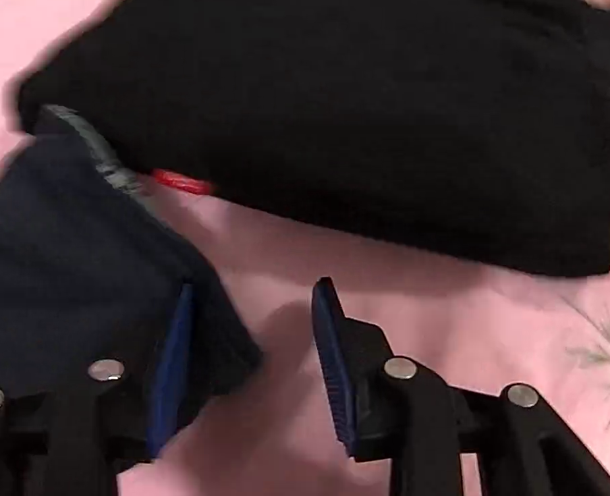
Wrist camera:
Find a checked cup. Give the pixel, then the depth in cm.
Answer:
I don't see a checked cup.
I want to know how far the spot at pixel <266, 81> is from the camera. Tell me briefly.
Answer:
I'd say 14.2 cm.
Which is the closer of the two, the spot at pixel <81, 131> or the spot at pixel <98, 422>? Tell me briefly.
Answer:
The closer one is the spot at pixel <98, 422>.
Where in the image do you see the red tag, and how far from the camera (in cm)?
Answer:
<183, 181>, 14.5 cm
